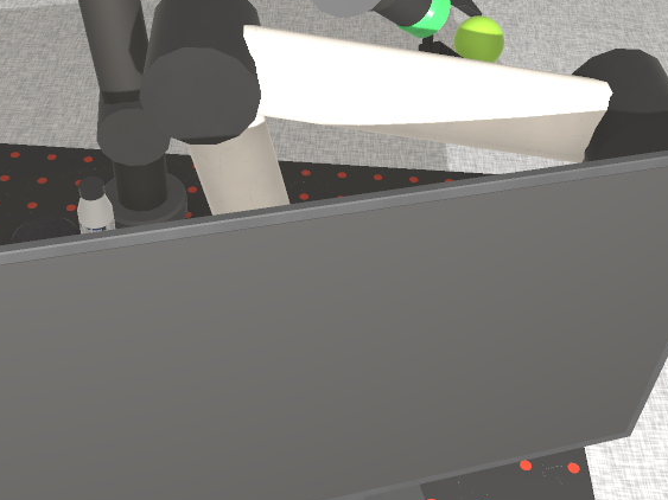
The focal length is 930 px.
Prompt: How much is the distance from point (x=608, y=290) to point (x=628, y=79)? (Unit: centimetres)
Response: 20.3

Prompt: What's the depth to point (x=184, y=202)? (Unit: centimetres)
Response: 126.0

Prompt: Seen from the camera, which is farther off, point (x=628, y=79) or point (x=116, y=120)?
Response: point (x=116, y=120)

Prompt: which one closer to camera, point (x=608, y=290) or point (x=496, y=453)?
Response: point (x=608, y=290)

Prompt: Looking at this photo, what's the depth of point (x=322, y=132)? (Unit: centimetres)
Response: 252.9

Prompt: How far into the scene is point (x=81, y=420), counting from the camera? (Unit: centimetres)
Response: 67.8

